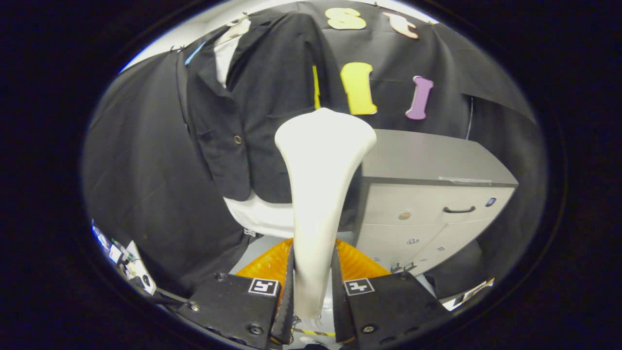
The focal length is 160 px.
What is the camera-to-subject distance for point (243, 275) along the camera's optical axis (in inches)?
2.78

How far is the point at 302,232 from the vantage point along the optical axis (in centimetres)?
11.5

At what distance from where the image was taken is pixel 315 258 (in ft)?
0.337

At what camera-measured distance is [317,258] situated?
0.103 metres

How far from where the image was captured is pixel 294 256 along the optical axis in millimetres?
110

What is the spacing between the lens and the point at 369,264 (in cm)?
8.9

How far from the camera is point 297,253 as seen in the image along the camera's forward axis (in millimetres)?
109

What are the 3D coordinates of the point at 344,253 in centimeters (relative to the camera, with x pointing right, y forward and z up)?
(2.3, 10.8, -6.8)

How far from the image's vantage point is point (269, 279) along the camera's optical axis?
0.236 ft

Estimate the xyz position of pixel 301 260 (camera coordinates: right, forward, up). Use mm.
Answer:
(-11, 104, -73)

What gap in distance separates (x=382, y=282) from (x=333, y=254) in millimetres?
54

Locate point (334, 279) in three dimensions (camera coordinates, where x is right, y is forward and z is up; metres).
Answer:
(0.012, 0.075, -0.071)

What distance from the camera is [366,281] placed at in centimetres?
6.3
